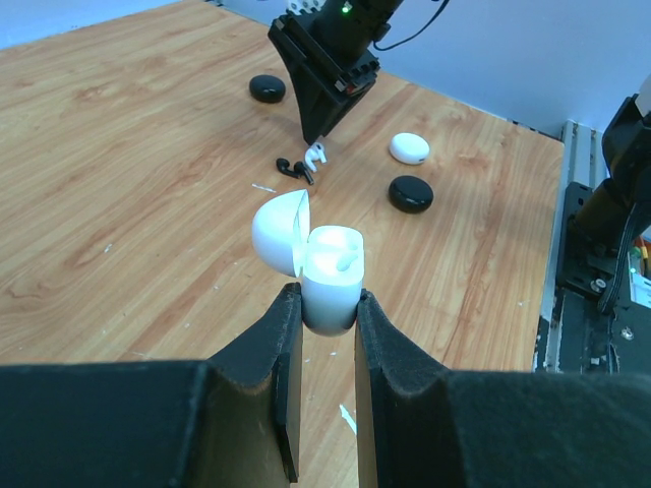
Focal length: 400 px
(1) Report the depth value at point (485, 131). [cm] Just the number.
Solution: 58.7
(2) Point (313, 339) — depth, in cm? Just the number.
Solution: 9.4
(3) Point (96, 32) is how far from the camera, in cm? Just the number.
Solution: 58.2
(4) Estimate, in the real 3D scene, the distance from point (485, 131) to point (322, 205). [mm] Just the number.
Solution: 323
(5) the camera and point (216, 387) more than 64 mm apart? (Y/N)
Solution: N
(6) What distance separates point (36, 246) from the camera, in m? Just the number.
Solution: 0.317
